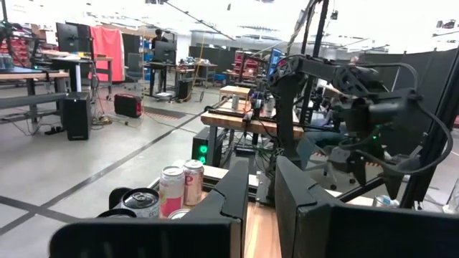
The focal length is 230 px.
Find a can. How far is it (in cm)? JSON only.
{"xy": [140, 199], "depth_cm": 35.5}
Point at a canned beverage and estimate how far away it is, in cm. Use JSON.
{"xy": [193, 168], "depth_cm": 65.1}
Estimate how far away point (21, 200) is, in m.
1.83
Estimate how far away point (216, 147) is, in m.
2.08
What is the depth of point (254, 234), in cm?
59.4
